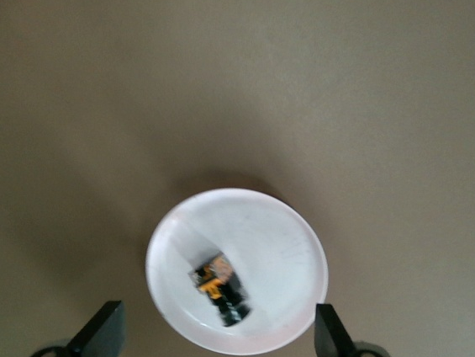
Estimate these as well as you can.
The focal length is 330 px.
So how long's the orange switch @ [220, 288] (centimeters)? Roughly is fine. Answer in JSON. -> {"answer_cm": 7}
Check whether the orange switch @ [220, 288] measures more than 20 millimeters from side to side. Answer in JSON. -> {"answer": true}
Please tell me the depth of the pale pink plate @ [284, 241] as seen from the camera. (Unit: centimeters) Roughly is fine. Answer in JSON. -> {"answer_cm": 34}
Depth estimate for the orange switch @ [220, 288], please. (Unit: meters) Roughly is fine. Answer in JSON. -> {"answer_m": 0.32}
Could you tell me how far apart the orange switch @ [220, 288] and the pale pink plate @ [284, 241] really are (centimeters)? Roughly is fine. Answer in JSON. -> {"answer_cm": 8}
